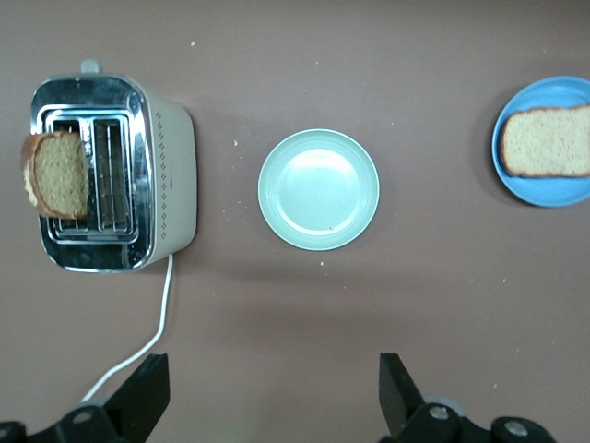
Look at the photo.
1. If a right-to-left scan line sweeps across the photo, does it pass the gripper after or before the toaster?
Before
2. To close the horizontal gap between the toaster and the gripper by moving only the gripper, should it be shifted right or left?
Left
